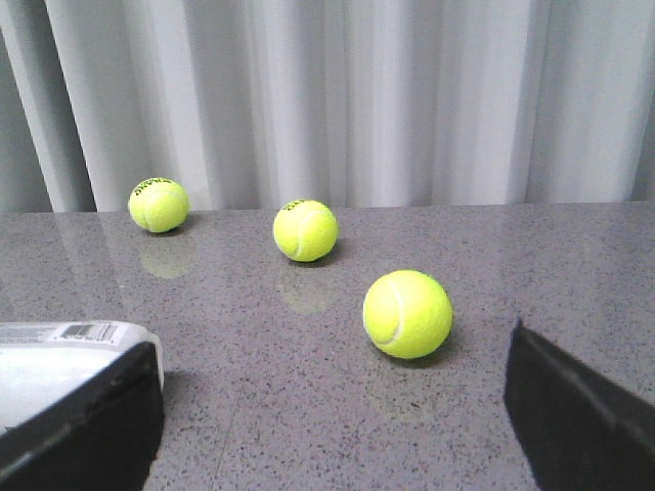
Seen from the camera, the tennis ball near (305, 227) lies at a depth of 0.51 meters.
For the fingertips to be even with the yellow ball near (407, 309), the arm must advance 0.22 meters.
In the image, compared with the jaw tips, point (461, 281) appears higher.
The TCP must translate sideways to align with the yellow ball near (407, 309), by 0.06 meters right.
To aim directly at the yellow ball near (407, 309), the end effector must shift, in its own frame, down.
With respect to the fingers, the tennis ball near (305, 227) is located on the left.
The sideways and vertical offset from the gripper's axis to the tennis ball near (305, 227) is 0.03 meters left and 0.10 meters down.
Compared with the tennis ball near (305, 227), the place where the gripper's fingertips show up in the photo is lower.
